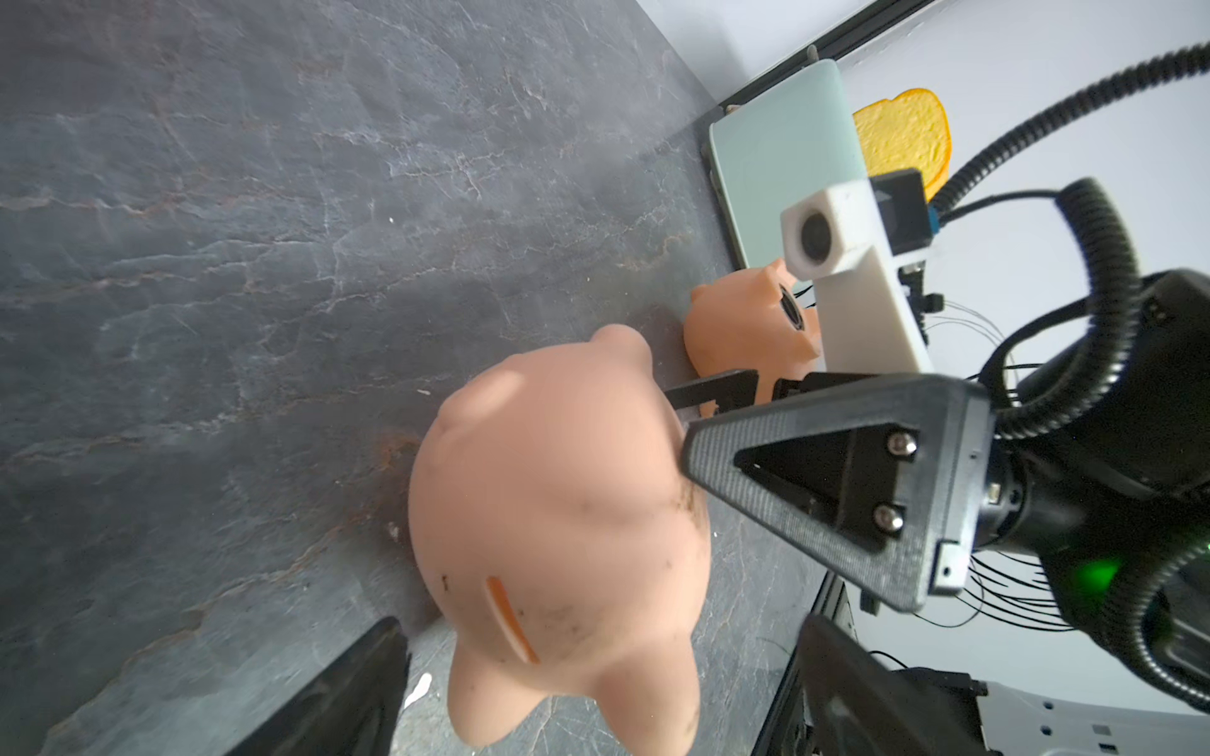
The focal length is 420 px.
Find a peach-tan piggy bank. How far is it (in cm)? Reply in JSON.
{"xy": [556, 513], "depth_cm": 11.2}
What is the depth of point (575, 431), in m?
0.12
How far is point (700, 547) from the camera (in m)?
0.13
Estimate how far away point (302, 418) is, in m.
0.14
